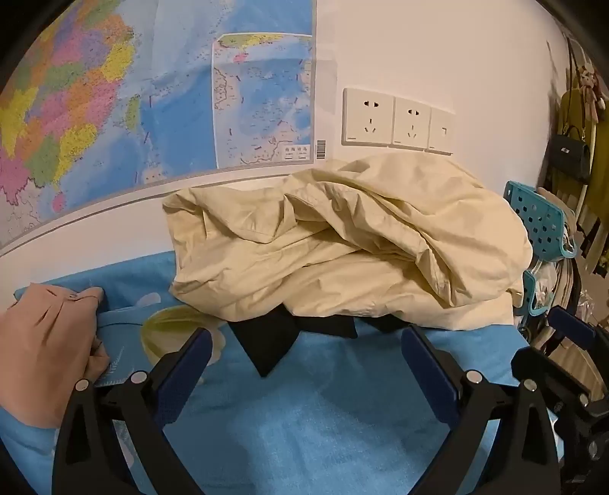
(1) How far from the camera would you say the surface at 210,228 is?
Solution: roughly 305 mm
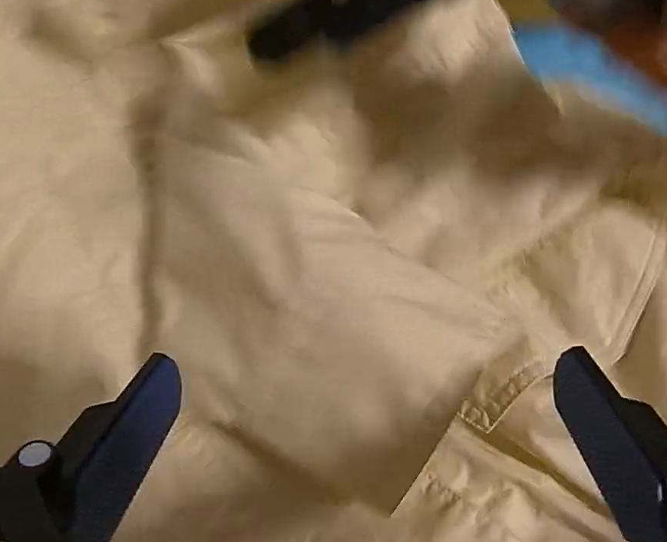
(2) How far from the camera would you say the surface at 48,100 is?
Solution: roughly 236 mm
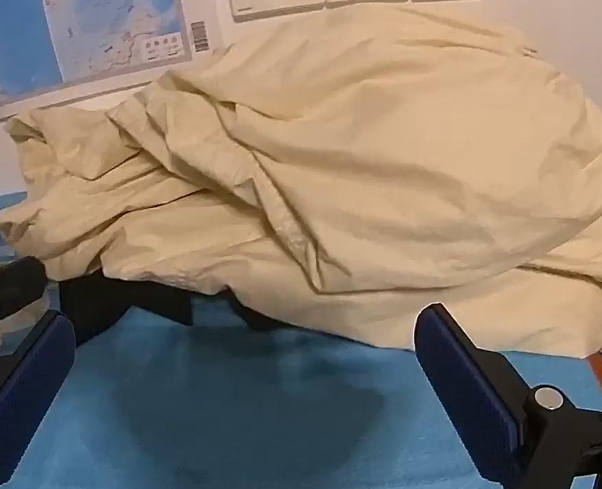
(3) How far from the camera would you say the surface at 303,381 is?
Solution: roughly 240 mm
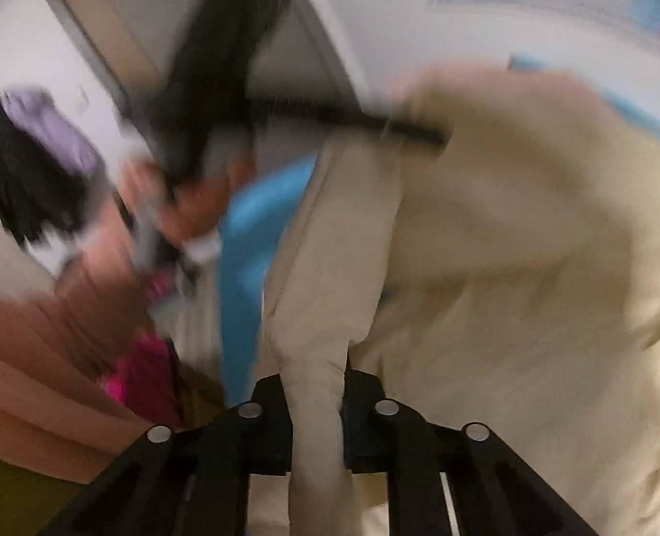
(4) How far from the camera would you say the surface at 318,403 is?
Solution: roughly 74 mm
